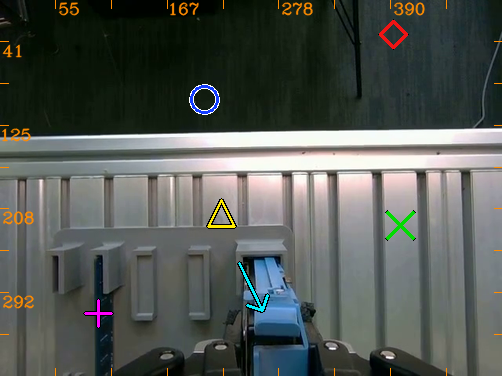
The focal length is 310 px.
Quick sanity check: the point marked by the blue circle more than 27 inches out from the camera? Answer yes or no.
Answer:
yes
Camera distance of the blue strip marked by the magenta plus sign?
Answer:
9.4 inches
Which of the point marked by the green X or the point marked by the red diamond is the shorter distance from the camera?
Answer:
the point marked by the green X
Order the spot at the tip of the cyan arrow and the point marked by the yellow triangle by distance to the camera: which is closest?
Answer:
the spot at the tip of the cyan arrow
